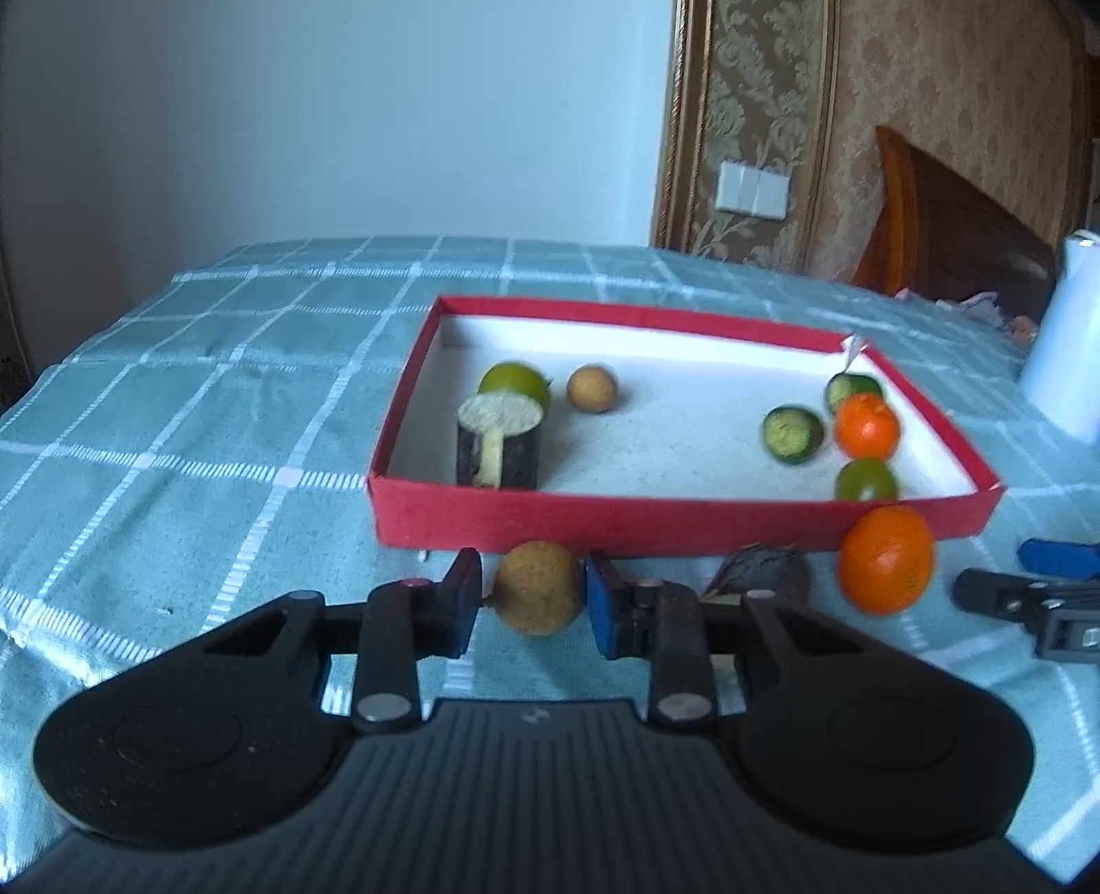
[request] How far away does the orange seen at (887, 557) sit from the point where this was shot in mm? No need to be exact.
[reply] 148 mm
[request] Could a parallel gripper set to 60 mm close around the small brown ball seen at (593, 389)? Reply YES or NO.
[reply] YES
[request] Estimate depth: the small brown ball seen at (593, 389). I need it in mm. No need to be exact.
[reply] 254 mm
[request] The orange seen at (887, 557) and the tan round fruit seen at (536, 588): distance in mm? No need to be exact.
[reply] 126 mm
